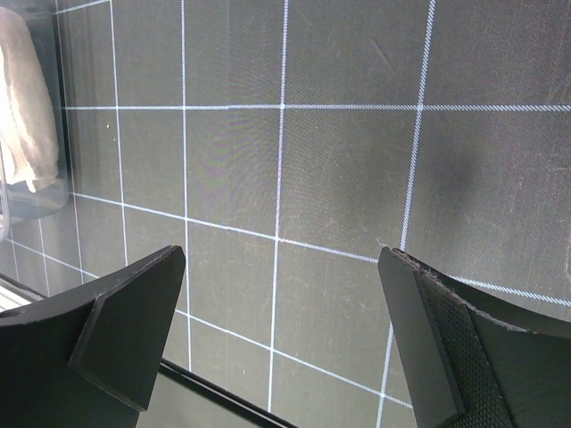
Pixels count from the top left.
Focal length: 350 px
Prompt: Fingertips to the pale pastel-patched cloth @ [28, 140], what's the distance? Reply in plain English.
Response: Approximately 39.3 cm.

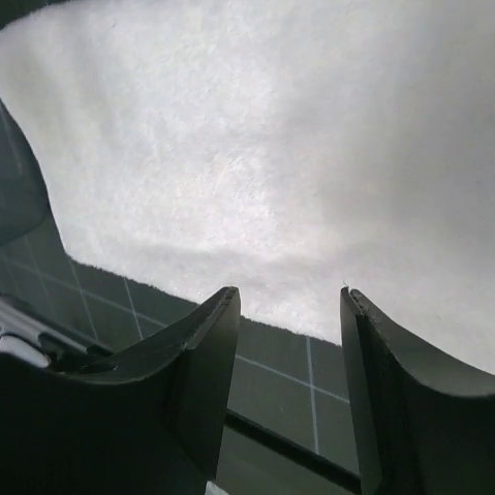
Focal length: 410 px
Prompt: Fingertips to the white towel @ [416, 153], what's the distance? Reply in plain English.
Response: Approximately 7.9 cm.

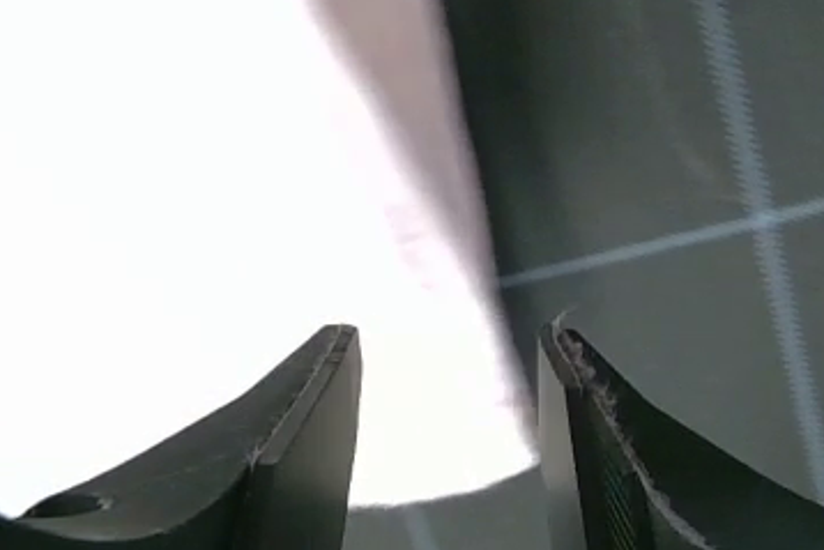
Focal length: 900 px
Prompt: Fingertips to the pale pastel-patched cloth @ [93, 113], what's the distance? Reply in plain English.
Response: Approximately 10.6 cm.

